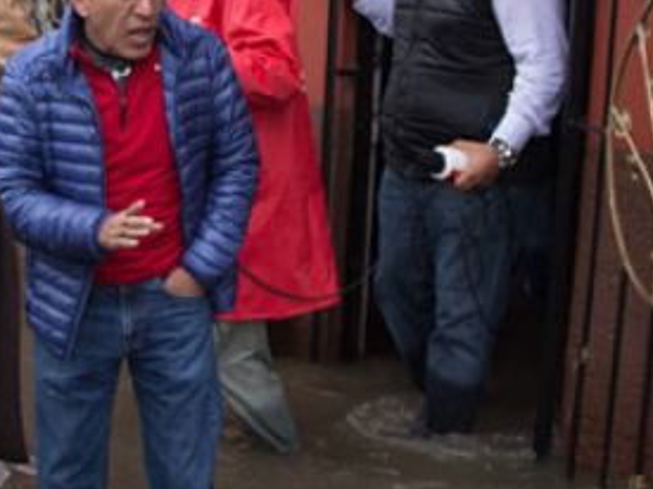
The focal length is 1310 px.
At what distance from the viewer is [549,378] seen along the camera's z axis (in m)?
4.01

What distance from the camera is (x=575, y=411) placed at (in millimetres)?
3838

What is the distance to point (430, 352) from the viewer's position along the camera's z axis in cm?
417

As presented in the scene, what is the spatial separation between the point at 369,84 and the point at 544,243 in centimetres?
89

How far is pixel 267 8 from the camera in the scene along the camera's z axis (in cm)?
376

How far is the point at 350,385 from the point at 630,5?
174cm

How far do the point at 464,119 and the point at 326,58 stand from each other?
2.95 ft

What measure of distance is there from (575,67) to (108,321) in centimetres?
161

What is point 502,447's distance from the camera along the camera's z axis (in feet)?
13.7

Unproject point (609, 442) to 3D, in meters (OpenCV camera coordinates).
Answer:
(0.75, 0.53, 3.72)

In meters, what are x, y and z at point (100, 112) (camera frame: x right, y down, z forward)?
(-0.51, -0.30, 2.95)

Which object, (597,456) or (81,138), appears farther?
(597,456)

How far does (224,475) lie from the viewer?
3861mm

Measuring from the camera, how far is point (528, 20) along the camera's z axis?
3825mm

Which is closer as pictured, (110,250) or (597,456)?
(110,250)

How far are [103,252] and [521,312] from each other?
3.57 metres

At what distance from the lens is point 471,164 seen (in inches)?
145

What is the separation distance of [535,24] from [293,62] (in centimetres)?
69

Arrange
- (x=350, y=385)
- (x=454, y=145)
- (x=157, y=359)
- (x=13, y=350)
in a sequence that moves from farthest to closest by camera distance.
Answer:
(x=350, y=385) → (x=454, y=145) → (x=157, y=359) → (x=13, y=350)

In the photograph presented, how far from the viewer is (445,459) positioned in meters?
4.07

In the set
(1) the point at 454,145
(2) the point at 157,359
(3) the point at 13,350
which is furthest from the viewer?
(1) the point at 454,145

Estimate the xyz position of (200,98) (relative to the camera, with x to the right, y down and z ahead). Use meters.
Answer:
(-0.29, -0.34, 3.05)

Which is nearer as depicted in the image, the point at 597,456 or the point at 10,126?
the point at 10,126
